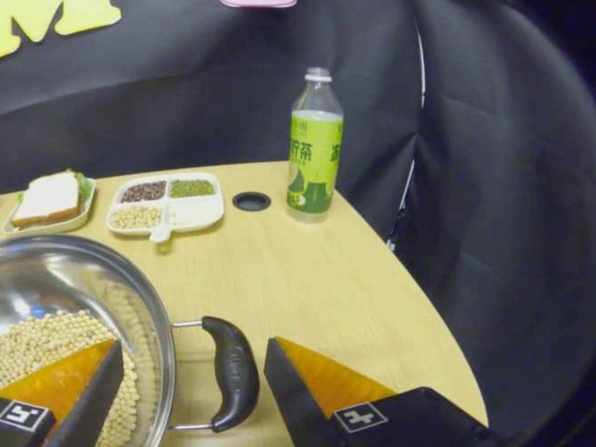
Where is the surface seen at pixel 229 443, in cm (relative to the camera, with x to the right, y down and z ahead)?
(-2.7, 16.7, 13.9)

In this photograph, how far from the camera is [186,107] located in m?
0.546

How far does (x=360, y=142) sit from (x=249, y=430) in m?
0.714

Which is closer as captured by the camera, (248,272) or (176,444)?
(176,444)

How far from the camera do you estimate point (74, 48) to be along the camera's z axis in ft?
1.205

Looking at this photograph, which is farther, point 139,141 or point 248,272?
point 139,141

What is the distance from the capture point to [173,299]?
0.795 ft

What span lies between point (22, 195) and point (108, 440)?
451mm

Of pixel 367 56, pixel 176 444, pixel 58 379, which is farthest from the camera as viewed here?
pixel 367 56

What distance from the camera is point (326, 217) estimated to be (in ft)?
1.263

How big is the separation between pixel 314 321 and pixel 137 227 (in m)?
0.236

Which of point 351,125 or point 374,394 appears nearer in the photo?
point 374,394

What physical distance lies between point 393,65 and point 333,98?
0.491 meters

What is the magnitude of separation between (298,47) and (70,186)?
574 mm

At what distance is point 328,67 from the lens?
59.2 centimetres

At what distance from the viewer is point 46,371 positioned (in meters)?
0.070

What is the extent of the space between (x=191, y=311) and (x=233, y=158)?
1.625 feet

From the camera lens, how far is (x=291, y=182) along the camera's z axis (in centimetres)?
36.0

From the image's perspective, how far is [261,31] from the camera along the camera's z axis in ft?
1.651

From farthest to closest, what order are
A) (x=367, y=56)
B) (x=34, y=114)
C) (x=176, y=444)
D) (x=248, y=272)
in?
(x=367, y=56)
(x=34, y=114)
(x=248, y=272)
(x=176, y=444)

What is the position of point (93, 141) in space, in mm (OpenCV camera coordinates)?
(-428, -217, 496)

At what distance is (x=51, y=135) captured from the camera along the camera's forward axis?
0.439 m

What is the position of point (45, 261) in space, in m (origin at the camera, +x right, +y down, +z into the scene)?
(-0.210, 0.037, 0.175)
